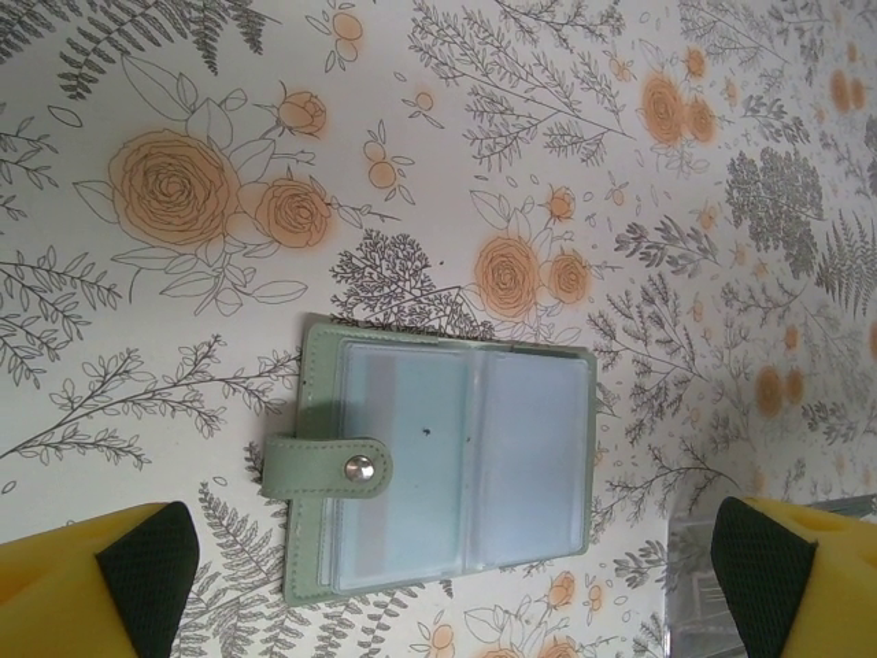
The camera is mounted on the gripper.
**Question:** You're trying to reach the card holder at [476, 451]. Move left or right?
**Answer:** Confirmed: right.

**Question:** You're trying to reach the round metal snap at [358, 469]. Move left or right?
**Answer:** Confirmed: left.

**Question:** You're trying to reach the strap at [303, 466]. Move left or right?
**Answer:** Confirmed: left.

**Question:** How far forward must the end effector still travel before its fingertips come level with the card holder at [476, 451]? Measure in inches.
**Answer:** Close to 4.7 inches.

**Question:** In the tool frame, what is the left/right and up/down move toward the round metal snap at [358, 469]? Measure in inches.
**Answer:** It's 1.3 inches to the left and 2.1 inches down in the gripper's frame.

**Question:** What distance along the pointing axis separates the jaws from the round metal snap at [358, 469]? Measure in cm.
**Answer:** Something like 7.8 centimetres.

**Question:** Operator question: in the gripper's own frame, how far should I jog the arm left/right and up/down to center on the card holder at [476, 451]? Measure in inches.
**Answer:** The alignment correction needed for the card holder at [476, 451] in the gripper frame is 0.5 inches to the right and 3.1 inches down.

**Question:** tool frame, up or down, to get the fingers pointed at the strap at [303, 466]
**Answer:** For pointing at the strap at [303, 466], the required vertical shift in the gripper frame is down.

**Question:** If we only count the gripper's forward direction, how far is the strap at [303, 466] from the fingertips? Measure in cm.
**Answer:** Approx. 7.5 centimetres.

